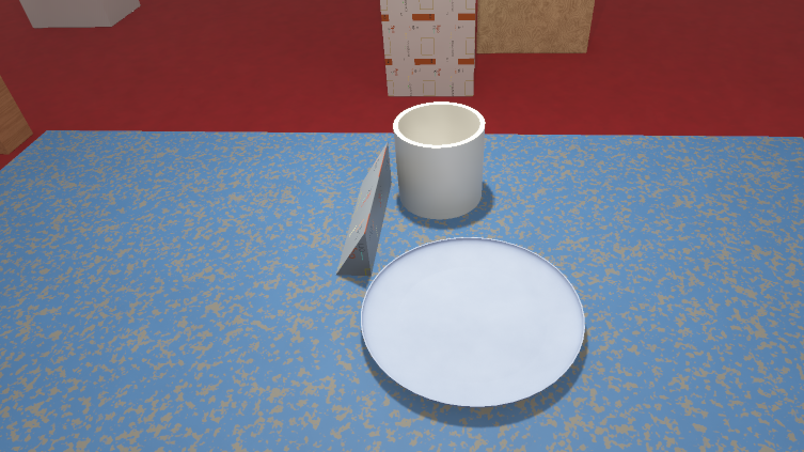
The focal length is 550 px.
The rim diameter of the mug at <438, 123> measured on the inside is 82 millimetres.
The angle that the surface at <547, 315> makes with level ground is 8 degrees.
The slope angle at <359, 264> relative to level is 90 degrees.
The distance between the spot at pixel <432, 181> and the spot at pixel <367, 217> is 82 millimetres.
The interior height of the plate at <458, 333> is 12 millimetres.
